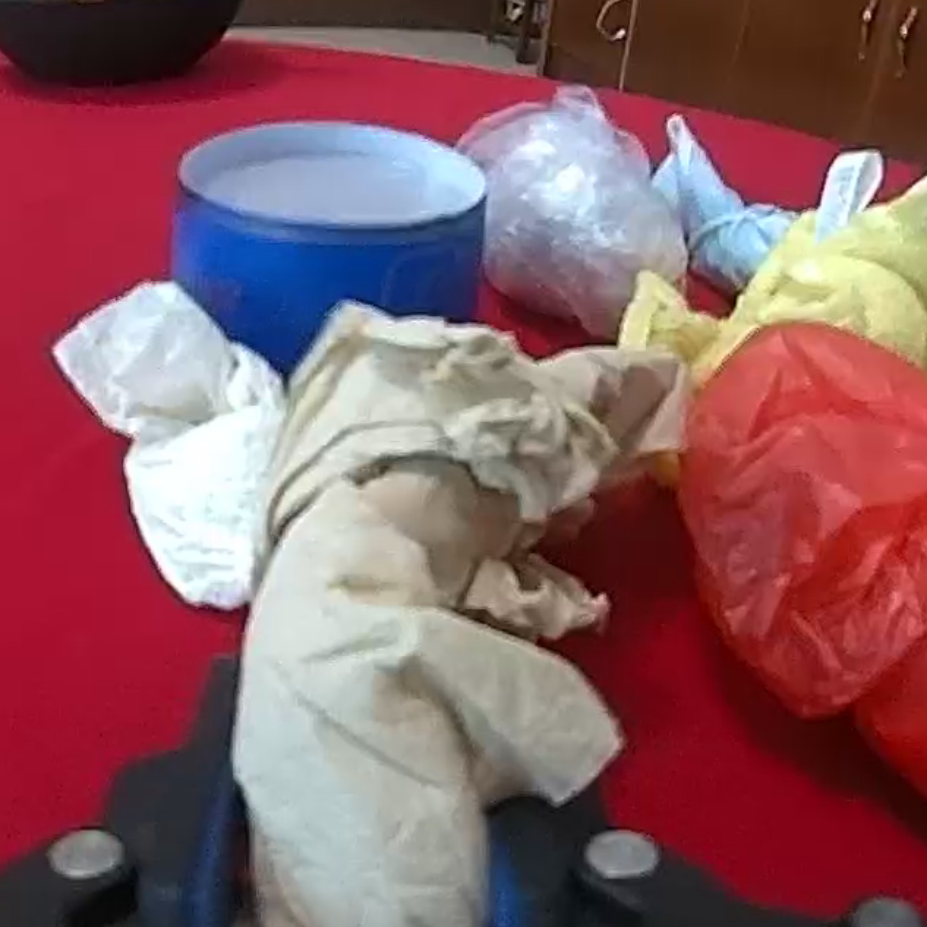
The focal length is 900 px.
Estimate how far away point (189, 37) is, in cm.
40.9
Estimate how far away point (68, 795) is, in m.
0.123
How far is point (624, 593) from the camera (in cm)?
16.6
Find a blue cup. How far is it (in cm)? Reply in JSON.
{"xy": [296, 217], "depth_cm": 16.8}
